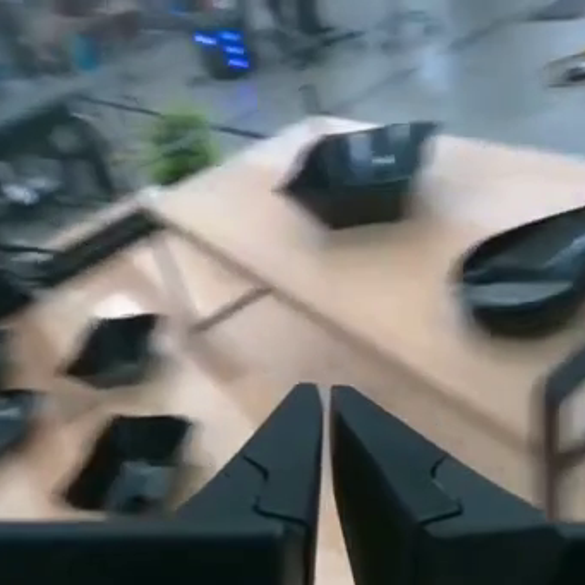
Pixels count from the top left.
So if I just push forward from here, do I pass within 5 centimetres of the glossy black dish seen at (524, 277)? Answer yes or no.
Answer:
no
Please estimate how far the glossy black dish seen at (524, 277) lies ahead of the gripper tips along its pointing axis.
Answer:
123 millimetres.
